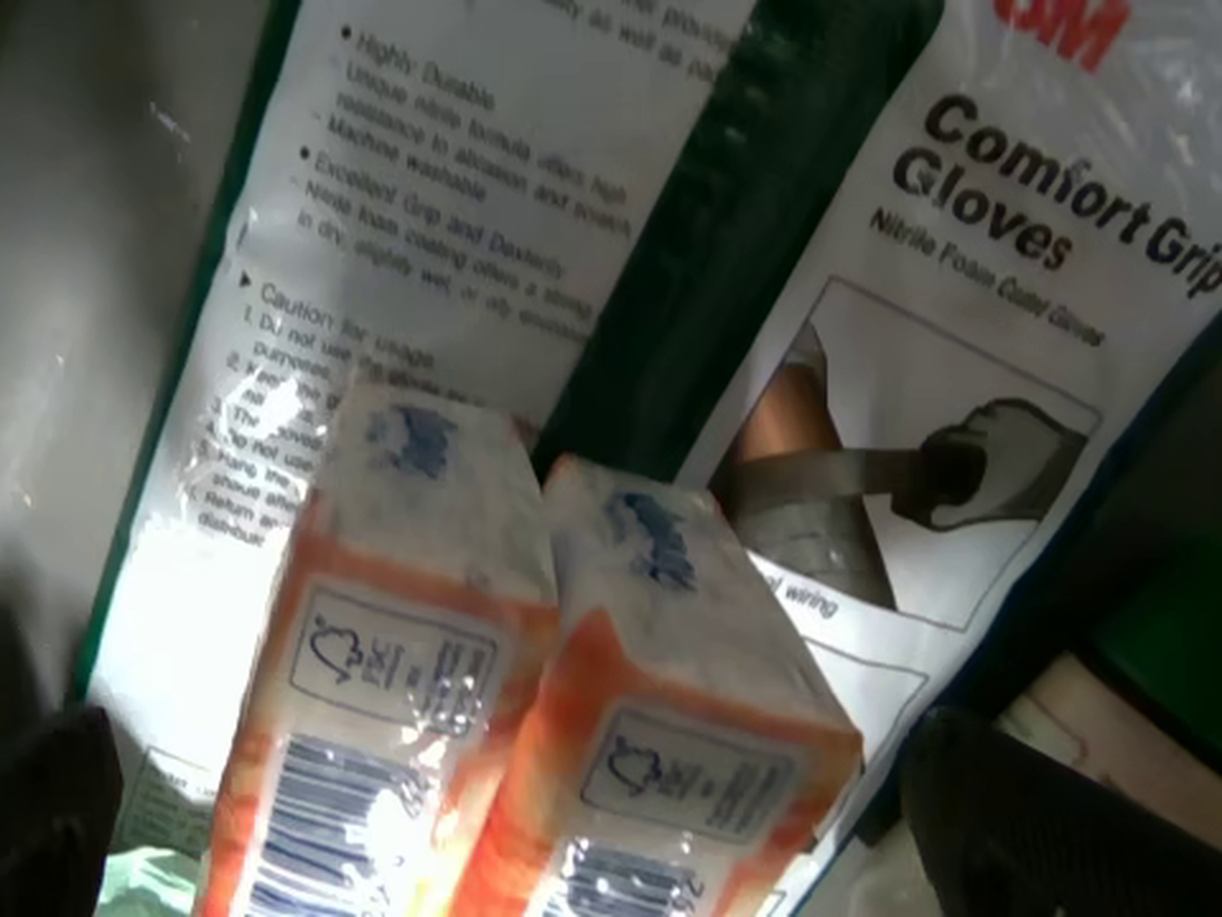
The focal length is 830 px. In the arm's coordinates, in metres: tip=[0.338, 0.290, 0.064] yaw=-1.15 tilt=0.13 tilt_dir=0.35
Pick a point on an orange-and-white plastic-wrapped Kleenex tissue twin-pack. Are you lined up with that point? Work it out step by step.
Orange-and-white plastic-wrapped Kleenex tissue twin-pack: at (416, 620)
Going straight down, the gripper lands at: (496, 752)
Offset right in the image ≈ -0.007 m
Offset up in the image ≈ 0.028 m
Image right, in the arm's axes = (cos(yaw), sin(yaw)) = (cos(-1.15), sin(-1.15)) = (0.408, -0.913)
Image up, in the arm's axes = (-sin(yaw), cos(yaw)) = (0.913, 0.408)
Move = offset right * image right + offset up * image up = -0.007 * (0.408, -0.913) + 0.028 * (0.913, 0.408) = (0.023, 0.018) m
New position = tip + move = (0.338, 0.290) + (0.023, 0.018) = (0.361, 0.308) m
Distance to move = sqrt(0.023^2 + 0.018^2) = 0.029 m
Lined up (within 0.02 m)? 0.029 >= 0.02, so no
